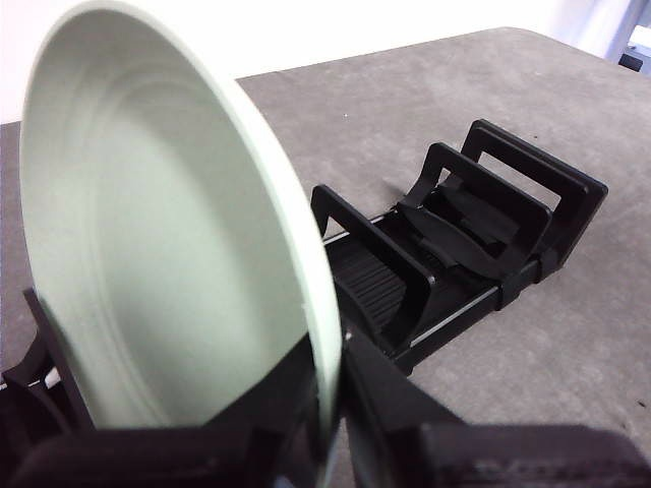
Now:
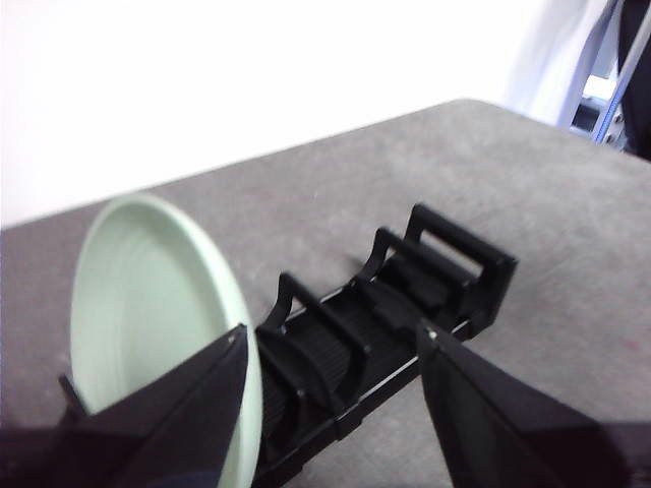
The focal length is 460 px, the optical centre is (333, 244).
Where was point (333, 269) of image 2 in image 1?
[367, 197]
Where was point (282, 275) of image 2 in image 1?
[317, 188]
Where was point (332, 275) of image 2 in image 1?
[366, 203]
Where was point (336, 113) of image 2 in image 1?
[369, 27]
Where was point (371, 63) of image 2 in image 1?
out of view
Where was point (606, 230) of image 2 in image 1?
out of view
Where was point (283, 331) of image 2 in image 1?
hidden
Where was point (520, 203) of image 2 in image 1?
[581, 138]
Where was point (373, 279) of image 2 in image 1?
[421, 206]
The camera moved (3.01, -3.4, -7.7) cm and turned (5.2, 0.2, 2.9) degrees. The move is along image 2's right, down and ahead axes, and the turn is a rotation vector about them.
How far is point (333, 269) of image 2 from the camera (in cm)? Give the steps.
Same point in image 1: (367, 197)
Lens distortion: small
Corrected for the turn = (367, 197) rotated by (-5.2, -0.2, -2.9) degrees = (364, 237)
Shift in y = 237 − 269 = -32 px
Pixels from centre = 237 − 244 = -7 px
Depth = (focal length × move down − pixels from centre × move ahead) ÷ shift = (460 × (-3.4) − (-7) × (-7.7)) ÷ (-32) = (-1564 − 53.9) ÷ (-32) = -1617.9 ÷ (-32) = 50.6 cm
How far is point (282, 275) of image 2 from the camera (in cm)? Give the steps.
Same point in image 1: (317, 188)
Lens distortion: small
Corrected for the turn = (317, 188) rotated by (-5.2, -0.2, -2.9) degrees = (314, 231)
Shift in y = 231 − 275 = -44 px
Pixels from centre = 231 − 244 = -13 px
Depth = (focal length × move down − pixels from centre × move ahead) ÷ shift = (460 × (-3.4) − (-13) × (-7.7)) ÷ (-44) = (-1564 − 100.1) ÷ (-44) = -1664.1 ÷ (-44) = 37.8 cm
